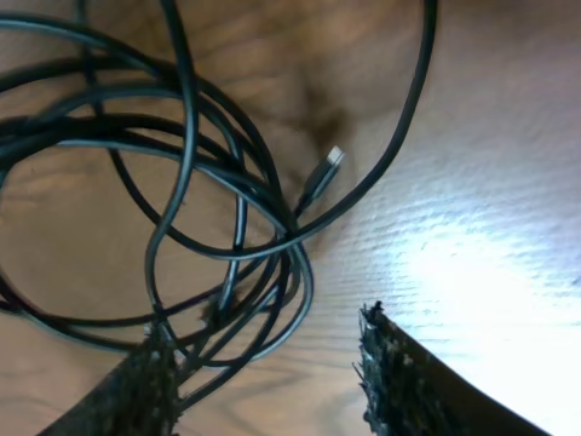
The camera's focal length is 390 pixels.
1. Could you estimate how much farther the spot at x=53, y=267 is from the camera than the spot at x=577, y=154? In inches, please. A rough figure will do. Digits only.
8
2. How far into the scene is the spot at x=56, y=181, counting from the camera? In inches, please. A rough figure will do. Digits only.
12
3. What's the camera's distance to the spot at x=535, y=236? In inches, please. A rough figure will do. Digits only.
7
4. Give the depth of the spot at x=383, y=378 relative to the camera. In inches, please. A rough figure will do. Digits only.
3
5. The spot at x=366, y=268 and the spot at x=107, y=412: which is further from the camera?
spot at x=366, y=268
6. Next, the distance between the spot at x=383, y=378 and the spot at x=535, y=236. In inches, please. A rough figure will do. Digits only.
5
